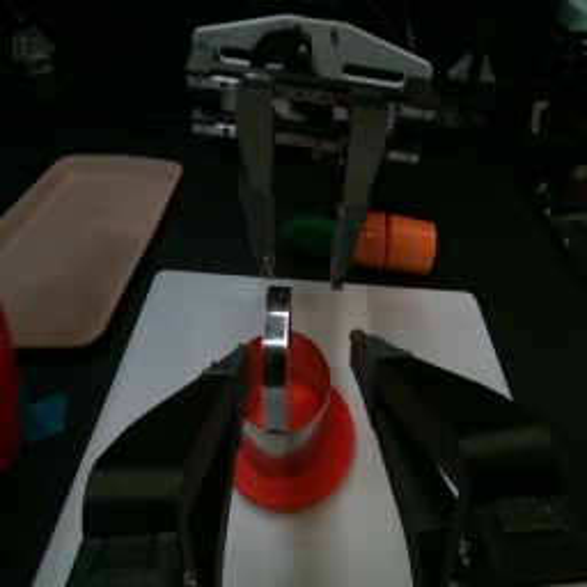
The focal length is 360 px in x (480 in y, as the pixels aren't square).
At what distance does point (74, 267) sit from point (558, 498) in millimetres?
340

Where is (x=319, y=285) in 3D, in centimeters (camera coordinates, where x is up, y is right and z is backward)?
(0.5, 2.1, -29.3)

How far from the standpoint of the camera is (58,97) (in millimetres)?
510

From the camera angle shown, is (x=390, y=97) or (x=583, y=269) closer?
(x=390, y=97)

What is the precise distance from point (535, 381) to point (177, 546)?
249mm

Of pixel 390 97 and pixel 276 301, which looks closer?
pixel 276 301

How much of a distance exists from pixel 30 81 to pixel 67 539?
22.43 inches

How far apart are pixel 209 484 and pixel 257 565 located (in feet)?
0.279

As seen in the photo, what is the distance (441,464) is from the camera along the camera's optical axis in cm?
8.1

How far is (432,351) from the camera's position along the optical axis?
0.252 meters

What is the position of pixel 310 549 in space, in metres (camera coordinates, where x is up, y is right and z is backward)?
(-0.095, 0.008, -0.177)

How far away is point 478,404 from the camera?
0.083 metres

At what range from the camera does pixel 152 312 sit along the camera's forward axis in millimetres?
274

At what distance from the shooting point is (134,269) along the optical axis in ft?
0.953

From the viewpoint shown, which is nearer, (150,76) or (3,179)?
(3,179)

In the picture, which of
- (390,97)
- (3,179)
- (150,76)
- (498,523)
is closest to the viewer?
(498,523)

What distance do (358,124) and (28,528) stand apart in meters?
0.236

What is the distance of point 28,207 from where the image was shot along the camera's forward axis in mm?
348

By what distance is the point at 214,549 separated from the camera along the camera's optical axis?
0.323 ft

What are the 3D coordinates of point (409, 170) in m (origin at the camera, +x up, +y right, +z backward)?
(0.107, 0.134, -0.414)

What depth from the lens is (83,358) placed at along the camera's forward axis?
25.0cm

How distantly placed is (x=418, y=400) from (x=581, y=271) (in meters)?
0.299

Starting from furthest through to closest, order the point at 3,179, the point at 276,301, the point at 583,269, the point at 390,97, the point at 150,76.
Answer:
the point at 150,76
the point at 3,179
the point at 583,269
the point at 390,97
the point at 276,301
